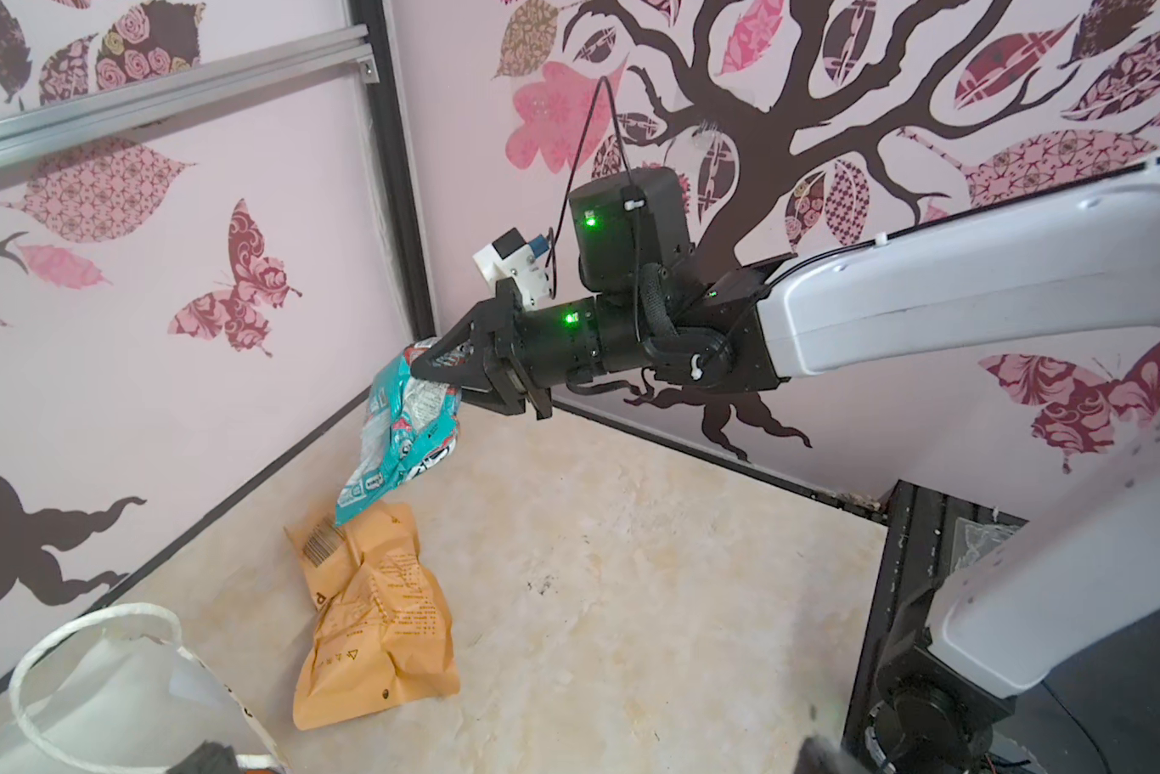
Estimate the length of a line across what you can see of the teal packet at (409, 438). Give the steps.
True size ≈ 7.5 cm
Endpoints: (364, 425), (450, 451)
Size in the image = √((450 − 364)² + (451 − 425)²) = 90 px
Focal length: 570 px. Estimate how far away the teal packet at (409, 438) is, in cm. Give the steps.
Depth = focal length × true size / size in the image = 570 × 7.5 / 90 = 47.5 cm
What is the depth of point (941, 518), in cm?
63.2
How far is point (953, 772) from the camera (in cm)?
41.1
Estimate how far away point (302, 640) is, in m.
0.591
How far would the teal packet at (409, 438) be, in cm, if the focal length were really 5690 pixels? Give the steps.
Depth = focal length × true size / size in the image = 5690 × 7.5 / 90 = 474.2 cm
